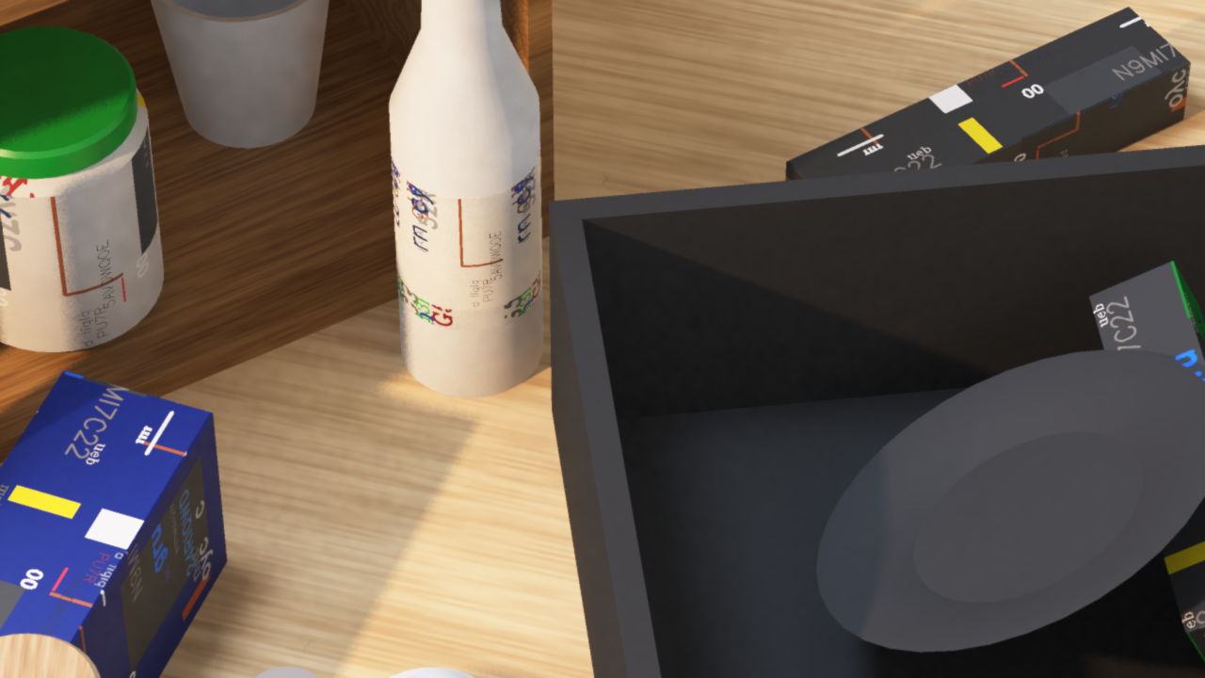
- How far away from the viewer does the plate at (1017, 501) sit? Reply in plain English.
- It's about 164 cm away.
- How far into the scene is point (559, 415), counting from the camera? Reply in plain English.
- Around 173 cm.
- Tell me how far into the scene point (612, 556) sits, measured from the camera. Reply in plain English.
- Somewhere near 156 cm.
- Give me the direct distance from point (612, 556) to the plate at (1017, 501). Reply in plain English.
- Straight line: 18 cm.
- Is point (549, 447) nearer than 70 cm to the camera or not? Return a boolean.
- false
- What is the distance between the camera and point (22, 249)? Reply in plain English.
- That's 173 cm.
